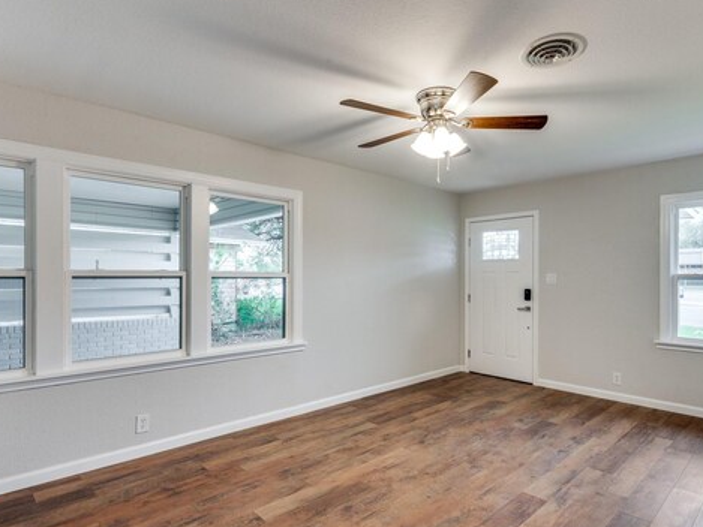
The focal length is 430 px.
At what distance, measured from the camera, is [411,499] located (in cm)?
243

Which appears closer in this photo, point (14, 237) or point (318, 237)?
point (14, 237)

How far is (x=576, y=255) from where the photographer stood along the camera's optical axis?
14.8ft

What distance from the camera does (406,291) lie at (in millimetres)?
5004

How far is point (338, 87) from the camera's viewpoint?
262cm

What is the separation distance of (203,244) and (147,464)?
1.63m

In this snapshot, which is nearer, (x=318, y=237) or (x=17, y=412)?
(x=17, y=412)

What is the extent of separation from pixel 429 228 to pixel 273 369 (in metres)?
2.61

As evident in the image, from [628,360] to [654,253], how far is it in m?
1.09

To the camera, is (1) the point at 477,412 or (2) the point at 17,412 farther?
(1) the point at 477,412

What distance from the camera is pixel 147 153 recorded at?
3269 millimetres

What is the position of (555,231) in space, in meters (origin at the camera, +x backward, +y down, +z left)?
(-4.69, -0.36, -2.34)

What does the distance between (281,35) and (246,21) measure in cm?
16

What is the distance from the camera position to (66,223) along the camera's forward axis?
2.92 metres

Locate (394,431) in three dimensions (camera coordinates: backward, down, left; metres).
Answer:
(-3.48, 1.42, -0.38)

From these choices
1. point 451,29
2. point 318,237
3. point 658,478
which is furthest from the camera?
point 318,237

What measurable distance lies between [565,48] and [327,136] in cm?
191

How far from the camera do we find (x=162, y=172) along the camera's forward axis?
3.31 meters

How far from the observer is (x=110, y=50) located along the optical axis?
2351 millimetres

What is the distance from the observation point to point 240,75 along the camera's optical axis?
2553 millimetres

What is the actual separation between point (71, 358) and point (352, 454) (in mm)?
2004

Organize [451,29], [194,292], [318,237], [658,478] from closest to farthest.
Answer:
1. [451,29]
2. [658,478]
3. [194,292]
4. [318,237]

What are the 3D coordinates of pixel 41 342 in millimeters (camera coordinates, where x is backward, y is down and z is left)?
(-2805, 499, 1910)
